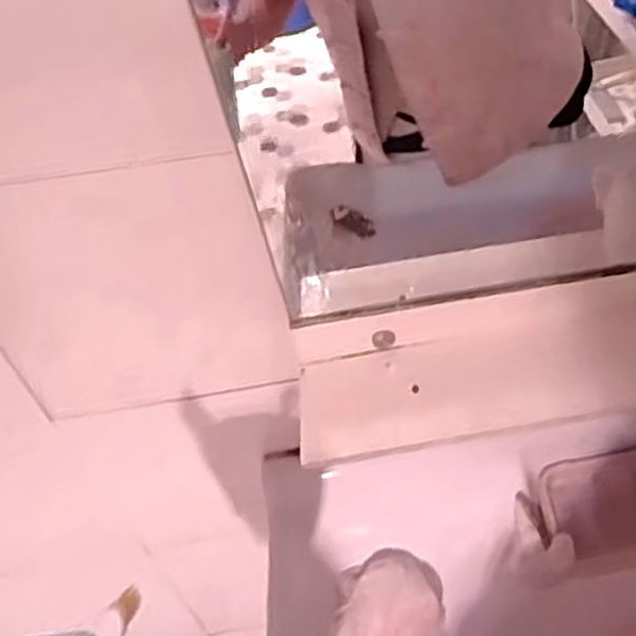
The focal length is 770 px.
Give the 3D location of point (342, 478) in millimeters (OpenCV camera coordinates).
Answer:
(33, 145, 789)

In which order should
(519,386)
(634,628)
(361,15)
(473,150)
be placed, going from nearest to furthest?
(519,386)
(634,628)
(361,15)
(473,150)

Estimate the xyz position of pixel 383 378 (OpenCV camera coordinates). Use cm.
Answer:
(5.7, 4.3, 63.0)

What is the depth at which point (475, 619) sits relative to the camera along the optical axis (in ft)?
2.41

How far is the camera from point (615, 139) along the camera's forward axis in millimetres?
1014

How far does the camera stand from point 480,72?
87.2 centimetres

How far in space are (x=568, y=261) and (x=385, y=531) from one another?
314mm

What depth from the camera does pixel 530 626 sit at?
2.400 ft

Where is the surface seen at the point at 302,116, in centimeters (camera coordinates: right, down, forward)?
(-4.0, -63.4, 236.3)

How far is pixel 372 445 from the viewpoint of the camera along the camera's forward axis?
60.8 cm

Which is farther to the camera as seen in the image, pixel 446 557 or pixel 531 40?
pixel 531 40

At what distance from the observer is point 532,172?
1.01m

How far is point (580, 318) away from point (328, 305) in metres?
0.21

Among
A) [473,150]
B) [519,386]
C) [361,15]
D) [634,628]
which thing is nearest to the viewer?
[519,386]

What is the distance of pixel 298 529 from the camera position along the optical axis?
774 millimetres

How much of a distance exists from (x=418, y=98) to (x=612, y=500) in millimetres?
491

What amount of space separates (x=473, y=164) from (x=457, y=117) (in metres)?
0.10

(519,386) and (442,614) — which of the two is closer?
(519,386)

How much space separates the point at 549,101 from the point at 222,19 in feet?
1.64

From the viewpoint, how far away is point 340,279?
69.4 cm

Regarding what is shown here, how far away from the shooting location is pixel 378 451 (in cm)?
60.6

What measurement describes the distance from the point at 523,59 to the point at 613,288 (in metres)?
0.43
